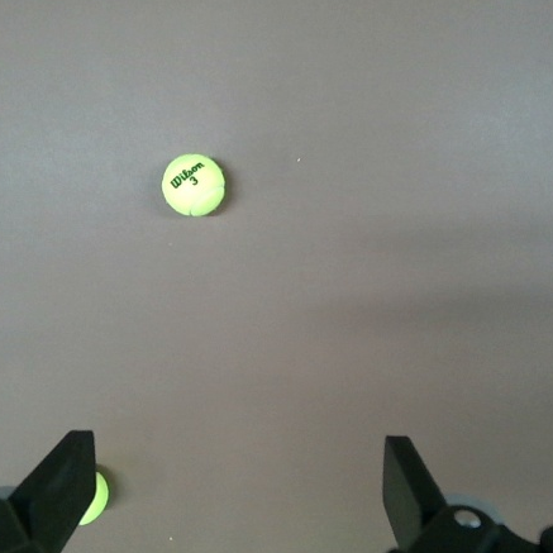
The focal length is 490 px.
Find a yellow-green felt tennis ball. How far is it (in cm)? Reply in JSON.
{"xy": [192, 177], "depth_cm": 51.9}
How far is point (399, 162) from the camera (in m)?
0.572
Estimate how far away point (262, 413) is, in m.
0.630
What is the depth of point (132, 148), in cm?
57.5
